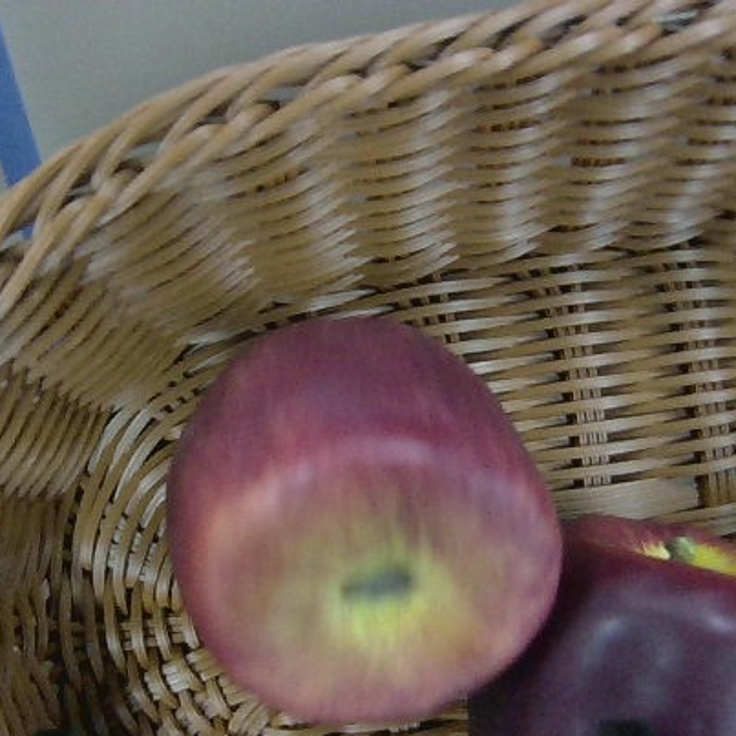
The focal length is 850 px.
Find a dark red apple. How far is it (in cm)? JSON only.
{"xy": [362, 521], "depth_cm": 15.3}
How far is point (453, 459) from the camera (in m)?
0.16
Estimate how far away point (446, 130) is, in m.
0.18
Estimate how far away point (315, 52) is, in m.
0.16
